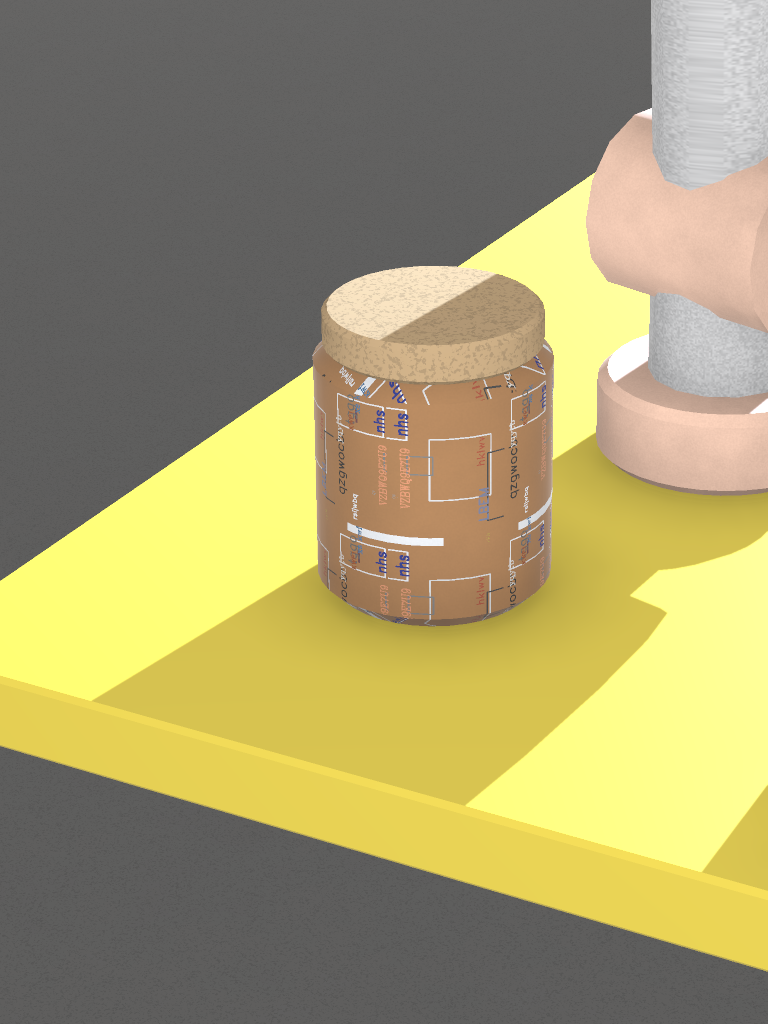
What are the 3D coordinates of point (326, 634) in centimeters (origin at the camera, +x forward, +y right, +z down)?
(104.6, -2.1, 4.4)

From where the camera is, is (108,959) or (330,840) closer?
(330,840)

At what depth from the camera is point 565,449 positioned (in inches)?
46.72

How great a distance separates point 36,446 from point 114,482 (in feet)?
0.419

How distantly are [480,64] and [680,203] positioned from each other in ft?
10.435

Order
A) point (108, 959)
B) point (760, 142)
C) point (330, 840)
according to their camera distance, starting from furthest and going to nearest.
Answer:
point (108, 959), point (760, 142), point (330, 840)

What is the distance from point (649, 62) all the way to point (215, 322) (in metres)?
1.146

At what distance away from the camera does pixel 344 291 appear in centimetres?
104.8

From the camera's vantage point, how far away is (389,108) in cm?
406.7

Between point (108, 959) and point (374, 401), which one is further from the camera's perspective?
point (108, 959)

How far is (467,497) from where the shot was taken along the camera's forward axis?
1023mm

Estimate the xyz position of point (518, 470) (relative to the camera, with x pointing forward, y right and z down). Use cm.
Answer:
(103.0, 4.8, -1.5)

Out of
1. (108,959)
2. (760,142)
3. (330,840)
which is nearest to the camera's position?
(330,840)

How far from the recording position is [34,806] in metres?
2.411

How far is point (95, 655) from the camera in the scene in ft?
3.393

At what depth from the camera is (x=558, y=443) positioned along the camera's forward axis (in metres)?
1.192

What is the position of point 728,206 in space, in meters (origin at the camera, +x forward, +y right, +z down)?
(1.099, 0.130, -0.116)

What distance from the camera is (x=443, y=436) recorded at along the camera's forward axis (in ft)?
3.318

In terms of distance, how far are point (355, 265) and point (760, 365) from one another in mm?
2397

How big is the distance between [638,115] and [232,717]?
31.3 cm

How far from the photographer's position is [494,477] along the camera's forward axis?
102.4cm

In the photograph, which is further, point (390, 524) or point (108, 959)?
point (108, 959)

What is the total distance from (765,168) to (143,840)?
4.483ft
